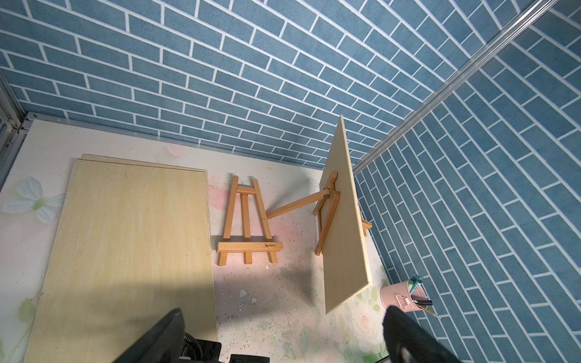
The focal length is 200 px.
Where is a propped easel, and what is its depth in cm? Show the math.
Location: (267, 245)
Edges: (247, 264), (259, 189)
Apparent size = √((259 - 247)² + (264 - 189)²) = 76 px
True size ≈ 23.0 cm
Depth = focal length × true size / apparent size = 200 × 23.0 / 76 = 60.5 cm
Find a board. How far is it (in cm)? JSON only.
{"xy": [130, 265], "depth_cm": 44.7}
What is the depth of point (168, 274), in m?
0.47
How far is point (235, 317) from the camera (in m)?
0.51
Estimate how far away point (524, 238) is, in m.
0.59
